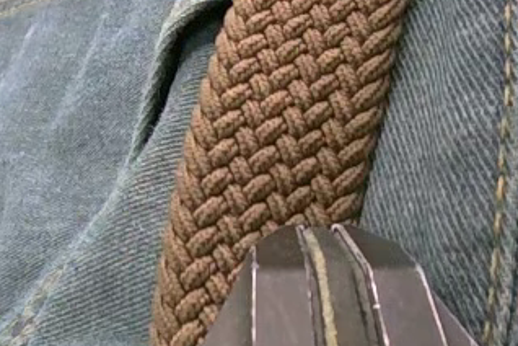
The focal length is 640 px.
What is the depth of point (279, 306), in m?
0.07
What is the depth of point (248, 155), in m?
0.11
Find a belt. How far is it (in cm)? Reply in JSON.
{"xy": [302, 72], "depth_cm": 11.0}
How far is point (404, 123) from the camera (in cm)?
10.5
